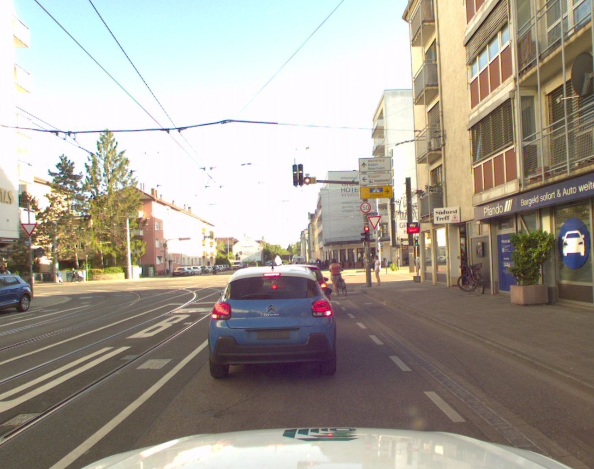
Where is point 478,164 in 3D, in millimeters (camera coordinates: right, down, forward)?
(5803, -2186, 14204)

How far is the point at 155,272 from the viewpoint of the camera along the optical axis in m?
69.8

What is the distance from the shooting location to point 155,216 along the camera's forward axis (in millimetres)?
72304

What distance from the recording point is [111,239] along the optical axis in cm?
6108

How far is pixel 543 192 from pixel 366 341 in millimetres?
5939

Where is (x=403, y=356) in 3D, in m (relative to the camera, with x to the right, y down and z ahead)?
(1.71, 1.92, 6.98)

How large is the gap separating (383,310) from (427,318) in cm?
255

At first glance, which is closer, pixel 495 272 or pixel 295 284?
pixel 295 284

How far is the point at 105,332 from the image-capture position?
34.7 ft

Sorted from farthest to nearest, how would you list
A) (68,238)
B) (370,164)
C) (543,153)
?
1. (68,238)
2. (370,164)
3. (543,153)

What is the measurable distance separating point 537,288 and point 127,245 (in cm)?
5729

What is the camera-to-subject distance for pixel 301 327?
563 centimetres

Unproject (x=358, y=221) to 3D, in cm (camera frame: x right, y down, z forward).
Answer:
(1034, -196, 7419)

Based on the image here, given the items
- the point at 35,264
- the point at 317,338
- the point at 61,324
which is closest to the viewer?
the point at 317,338

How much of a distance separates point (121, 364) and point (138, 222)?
61042 mm

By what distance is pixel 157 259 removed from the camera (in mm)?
71462

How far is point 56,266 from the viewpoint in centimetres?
5829

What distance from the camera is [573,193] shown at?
31.1 feet

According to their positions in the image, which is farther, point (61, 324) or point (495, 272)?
point (495, 272)

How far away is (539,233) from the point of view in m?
10.9

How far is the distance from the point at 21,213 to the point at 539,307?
1074 inches

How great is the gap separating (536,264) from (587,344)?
5.09 m

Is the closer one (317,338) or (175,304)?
(317,338)
